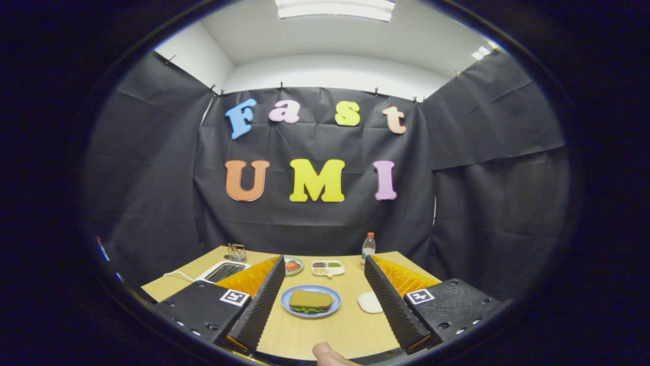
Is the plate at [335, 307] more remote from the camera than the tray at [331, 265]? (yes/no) no
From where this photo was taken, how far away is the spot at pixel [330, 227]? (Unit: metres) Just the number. 1.044
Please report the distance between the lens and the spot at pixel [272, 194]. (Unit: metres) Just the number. 1.025
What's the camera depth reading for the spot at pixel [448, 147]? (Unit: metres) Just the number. 0.912
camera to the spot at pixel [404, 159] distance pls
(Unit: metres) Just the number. 1.097
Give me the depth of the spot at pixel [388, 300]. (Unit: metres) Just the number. 0.074
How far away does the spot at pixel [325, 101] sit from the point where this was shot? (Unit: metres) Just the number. 1.098
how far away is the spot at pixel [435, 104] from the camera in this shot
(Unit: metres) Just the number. 0.954
